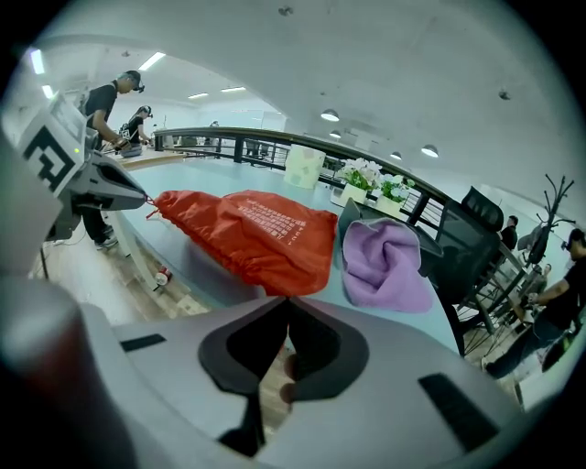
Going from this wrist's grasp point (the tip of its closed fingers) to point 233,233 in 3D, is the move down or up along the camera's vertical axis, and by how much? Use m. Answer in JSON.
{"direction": "up", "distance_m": 0.049}

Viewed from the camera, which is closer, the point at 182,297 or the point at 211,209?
the point at 211,209

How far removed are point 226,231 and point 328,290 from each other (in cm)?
15.0

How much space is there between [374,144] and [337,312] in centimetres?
661.8

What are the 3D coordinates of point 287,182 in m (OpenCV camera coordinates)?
(-0.021, -0.228, 0.651)

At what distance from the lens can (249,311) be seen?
7.6cm

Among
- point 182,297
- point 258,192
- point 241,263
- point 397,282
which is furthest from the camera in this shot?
point 182,297

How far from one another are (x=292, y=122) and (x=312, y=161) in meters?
5.52

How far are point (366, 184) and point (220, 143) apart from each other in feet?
9.52

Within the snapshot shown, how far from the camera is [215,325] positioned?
5.9cm

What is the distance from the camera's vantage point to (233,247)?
0.14 metres

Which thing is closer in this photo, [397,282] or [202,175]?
[397,282]

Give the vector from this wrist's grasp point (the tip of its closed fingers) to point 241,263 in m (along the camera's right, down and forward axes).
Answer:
(-0.043, -0.019, 0.025)

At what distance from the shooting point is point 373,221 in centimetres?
20.5

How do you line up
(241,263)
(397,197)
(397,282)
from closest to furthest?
(241,263)
(397,282)
(397,197)

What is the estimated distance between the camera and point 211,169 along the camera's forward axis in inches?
23.40

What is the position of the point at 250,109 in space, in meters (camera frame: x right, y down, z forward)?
(-1.497, -4.392, 3.986)

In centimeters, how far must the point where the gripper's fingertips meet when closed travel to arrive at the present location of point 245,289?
6.6

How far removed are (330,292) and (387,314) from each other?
0.09 meters

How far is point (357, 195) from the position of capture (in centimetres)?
52.2

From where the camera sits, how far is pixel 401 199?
1.454 feet

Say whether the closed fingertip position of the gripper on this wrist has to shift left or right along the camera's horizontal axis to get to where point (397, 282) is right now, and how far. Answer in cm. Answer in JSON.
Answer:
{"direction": "right", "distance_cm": 16.0}

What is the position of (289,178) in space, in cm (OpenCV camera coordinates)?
(-0.8, -24.7, 63.8)

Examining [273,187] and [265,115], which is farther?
[265,115]

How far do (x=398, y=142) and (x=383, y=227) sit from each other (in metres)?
6.32

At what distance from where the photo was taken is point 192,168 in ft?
1.86

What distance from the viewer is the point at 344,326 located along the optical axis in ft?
0.20
